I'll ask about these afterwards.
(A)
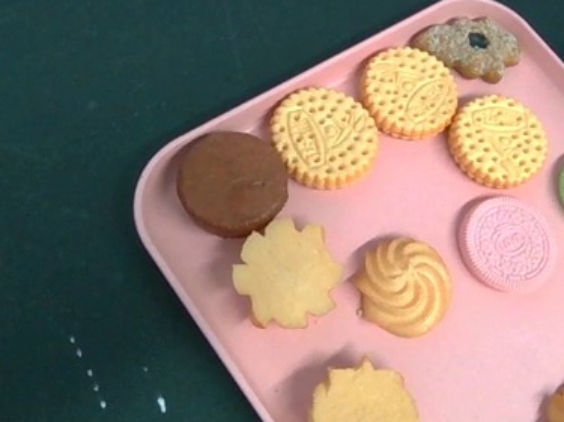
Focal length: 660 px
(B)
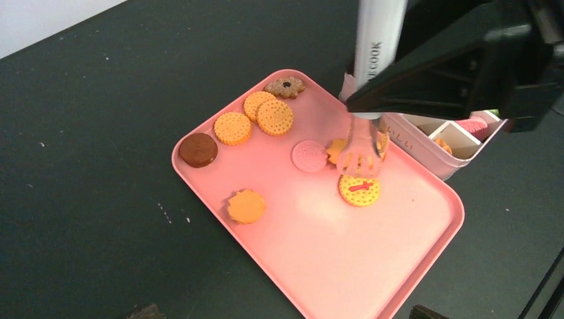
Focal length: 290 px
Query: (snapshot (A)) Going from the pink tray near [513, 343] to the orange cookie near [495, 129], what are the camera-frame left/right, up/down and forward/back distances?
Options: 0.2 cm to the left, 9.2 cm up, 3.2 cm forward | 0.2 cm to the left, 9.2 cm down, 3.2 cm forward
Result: 0.2 cm to the left, 9.2 cm up, 3.2 cm forward
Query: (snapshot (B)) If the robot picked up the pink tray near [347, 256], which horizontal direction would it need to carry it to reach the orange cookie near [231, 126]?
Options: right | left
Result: left
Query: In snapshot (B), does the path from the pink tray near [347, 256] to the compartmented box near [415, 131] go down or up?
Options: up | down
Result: up
